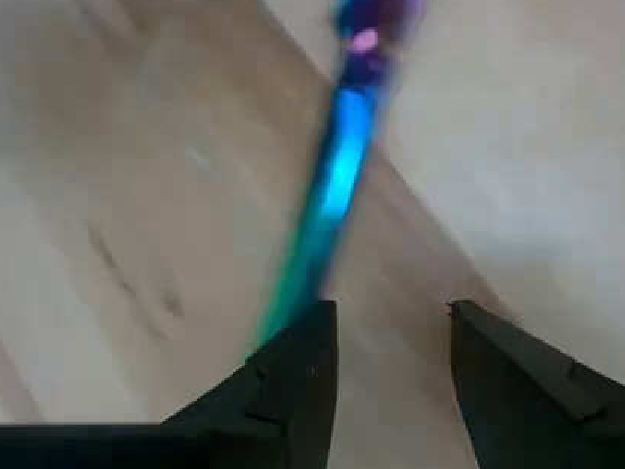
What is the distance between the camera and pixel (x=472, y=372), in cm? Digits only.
8.7
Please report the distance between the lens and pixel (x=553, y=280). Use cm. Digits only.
9.1
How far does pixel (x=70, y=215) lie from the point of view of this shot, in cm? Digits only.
12.5
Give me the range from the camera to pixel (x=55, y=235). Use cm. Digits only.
12.6
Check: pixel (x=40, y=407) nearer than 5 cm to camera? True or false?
false
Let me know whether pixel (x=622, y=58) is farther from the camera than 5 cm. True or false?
true
